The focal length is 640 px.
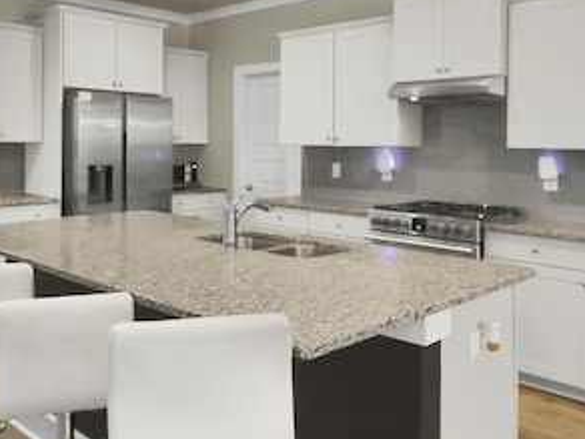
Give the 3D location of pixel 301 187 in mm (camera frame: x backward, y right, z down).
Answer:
(-5554, 66, -289)

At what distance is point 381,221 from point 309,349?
112 inches

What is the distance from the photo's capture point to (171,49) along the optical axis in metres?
5.83

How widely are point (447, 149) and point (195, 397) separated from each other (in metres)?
3.48

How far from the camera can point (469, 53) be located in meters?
3.96

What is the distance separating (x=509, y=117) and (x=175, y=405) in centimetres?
309

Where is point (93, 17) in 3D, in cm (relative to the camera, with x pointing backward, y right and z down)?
(-490, -161, -163)

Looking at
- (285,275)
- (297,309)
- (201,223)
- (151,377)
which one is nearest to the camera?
(151,377)

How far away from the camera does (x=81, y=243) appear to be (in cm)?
273

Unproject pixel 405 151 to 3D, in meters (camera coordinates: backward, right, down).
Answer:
(-4.82, 0.83, -0.52)

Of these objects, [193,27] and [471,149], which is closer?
[471,149]

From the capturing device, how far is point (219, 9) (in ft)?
19.7

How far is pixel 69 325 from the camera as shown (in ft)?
5.94

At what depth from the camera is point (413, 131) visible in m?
4.59

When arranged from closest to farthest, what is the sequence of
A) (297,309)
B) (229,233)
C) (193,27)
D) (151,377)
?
1. (151,377)
2. (297,309)
3. (229,233)
4. (193,27)

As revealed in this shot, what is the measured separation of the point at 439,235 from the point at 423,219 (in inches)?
5.7

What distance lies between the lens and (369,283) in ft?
6.83

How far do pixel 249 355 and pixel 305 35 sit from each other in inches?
150

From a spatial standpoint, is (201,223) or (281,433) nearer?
(281,433)

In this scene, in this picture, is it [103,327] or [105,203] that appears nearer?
[103,327]

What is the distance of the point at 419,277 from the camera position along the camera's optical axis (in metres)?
2.19

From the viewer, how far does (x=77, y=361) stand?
6.03 ft

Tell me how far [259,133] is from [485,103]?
2.34m
